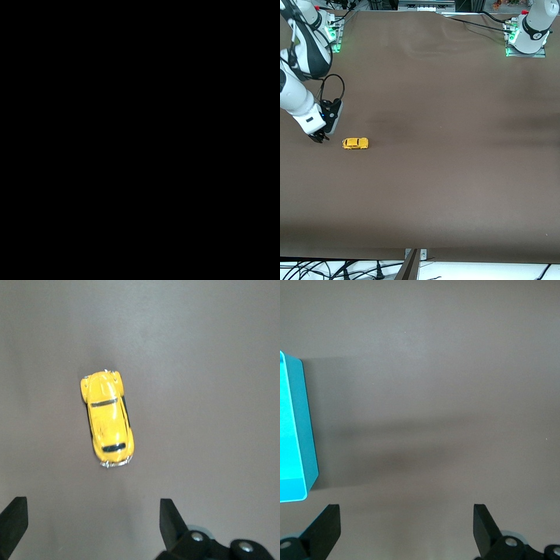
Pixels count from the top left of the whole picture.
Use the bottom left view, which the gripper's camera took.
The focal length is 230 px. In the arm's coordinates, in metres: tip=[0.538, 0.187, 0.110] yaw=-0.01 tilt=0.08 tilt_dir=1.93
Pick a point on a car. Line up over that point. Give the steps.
Car: at (107, 418)
Going straight down, the gripper lands at: (103, 466)
Error right in the picture ~ 0.006 m
Error up in the picture ~ 0.059 m
Picture right, in the arm's axes = (cos(yaw), sin(yaw)) = (cos(-0.01), sin(-0.01)) = (1.000, -0.010)
Picture up, in the arm's axes = (-sin(yaw), cos(yaw)) = (0.010, 1.000)
Move = error right * picture right + error up * picture up = 0.006 * (1.000, -0.010) + 0.059 * (0.010, 1.000) = (0.007, 0.059) m
Target = tip + move = (0.538, 0.187) + (0.007, 0.059) = (0.545, 0.246) m
Length of the move = sqrt(0.007**2 + 0.059**2) = 0.059 m
Lined up before the move (within 0.02 m)? 0.059 >= 0.02, so no
